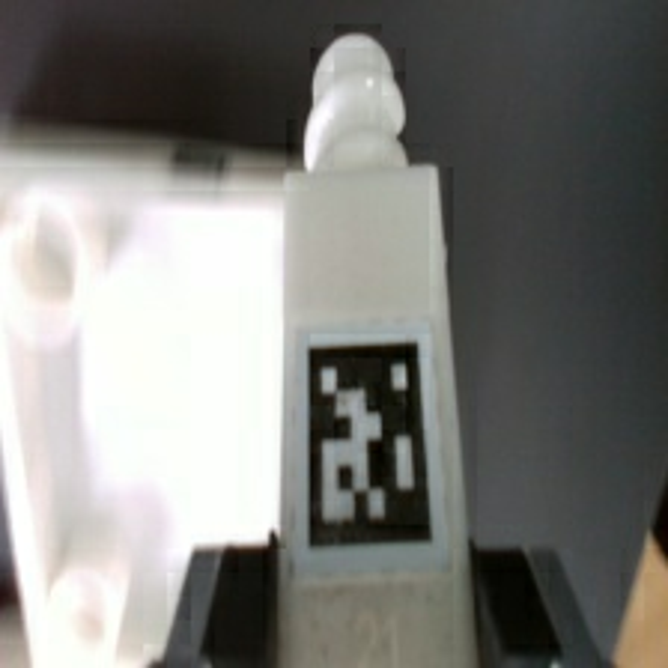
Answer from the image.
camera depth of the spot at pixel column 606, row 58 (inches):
8
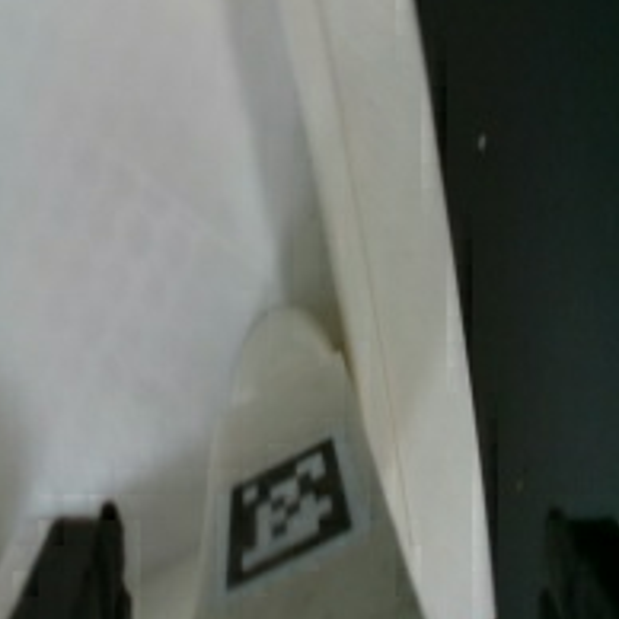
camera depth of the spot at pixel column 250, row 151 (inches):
6
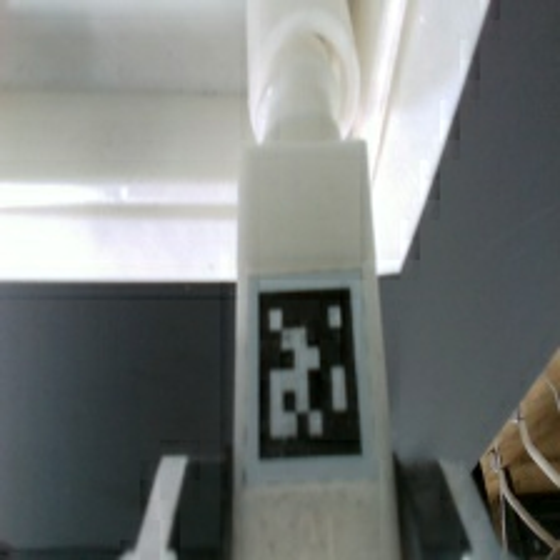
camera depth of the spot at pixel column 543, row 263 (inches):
9
